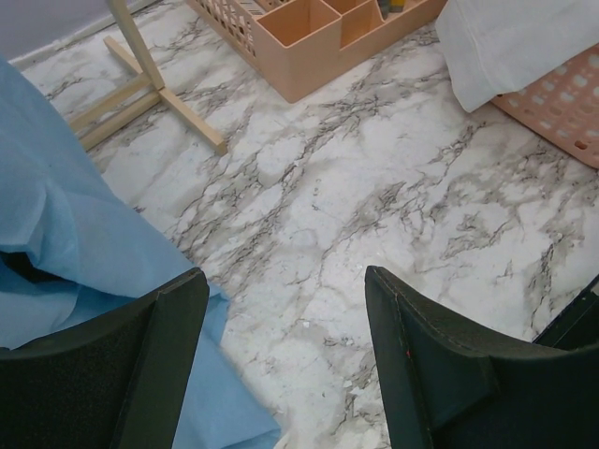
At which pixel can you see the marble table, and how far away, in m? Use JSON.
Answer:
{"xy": [374, 187], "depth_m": 0.429}

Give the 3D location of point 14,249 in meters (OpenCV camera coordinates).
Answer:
(-0.165, 0.011, 0.207)

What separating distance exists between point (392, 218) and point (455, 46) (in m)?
0.21

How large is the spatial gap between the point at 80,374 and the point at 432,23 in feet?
2.05

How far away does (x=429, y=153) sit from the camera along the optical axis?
44.6 cm

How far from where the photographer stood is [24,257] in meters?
0.24

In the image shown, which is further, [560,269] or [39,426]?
[560,269]

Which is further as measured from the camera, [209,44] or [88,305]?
[209,44]

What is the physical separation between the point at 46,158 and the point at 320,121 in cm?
31.4

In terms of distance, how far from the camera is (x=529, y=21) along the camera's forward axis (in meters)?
0.34

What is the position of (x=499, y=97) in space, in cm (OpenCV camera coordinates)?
(24.1, -16.2, 44.7)

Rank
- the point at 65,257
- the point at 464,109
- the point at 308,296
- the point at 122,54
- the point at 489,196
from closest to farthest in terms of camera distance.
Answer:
1. the point at 65,257
2. the point at 308,296
3. the point at 489,196
4. the point at 464,109
5. the point at 122,54

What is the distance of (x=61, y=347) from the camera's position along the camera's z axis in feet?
0.23

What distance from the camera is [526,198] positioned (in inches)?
16.33

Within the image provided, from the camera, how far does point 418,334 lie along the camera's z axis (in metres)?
0.08

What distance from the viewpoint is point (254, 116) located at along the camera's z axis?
48.1 centimetres

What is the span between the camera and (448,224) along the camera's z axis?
0.41 m

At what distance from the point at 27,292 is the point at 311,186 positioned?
0.29 meters
